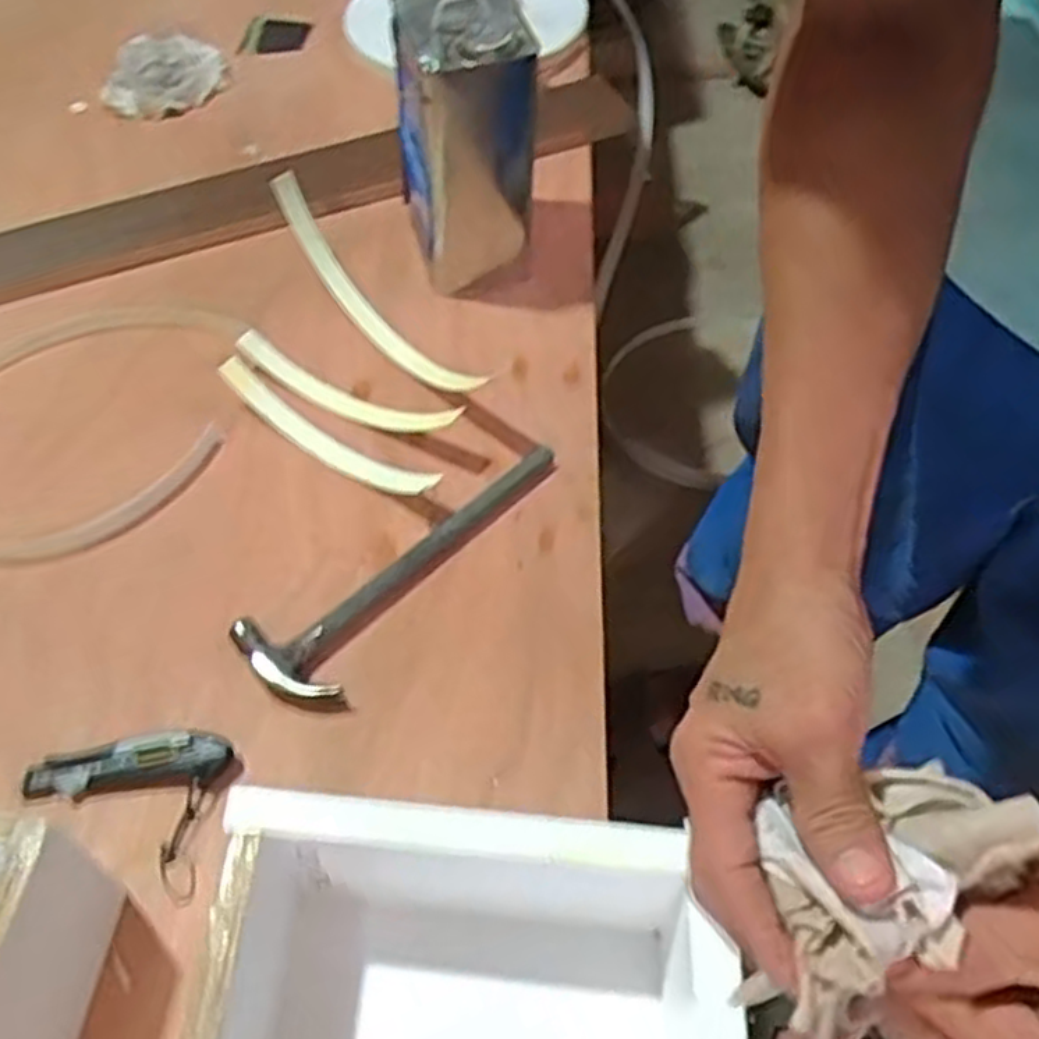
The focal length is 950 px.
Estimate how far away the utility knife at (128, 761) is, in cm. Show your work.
Edges: (22, 779), (236, 756)
True span across the view ≈ 15.5 cm
Apparent span = √((236 − 22)² + (779 − 756)²) = 215 px
Distance = focal length × true span ÷ apparent span = 950 × 15.5 ÷ 215 = 68.5 cm
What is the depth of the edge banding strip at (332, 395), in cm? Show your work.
Edges: (234, 346), (448, 426)
True span across the view ≈ 21.1 cm
Apparent span = √((448 − 234)² + (426 − 346)²) = 228 px
Distance = focal length × true span ÷ apparent span = 950 × 21.1 ÷ 228 = 87.9 cm
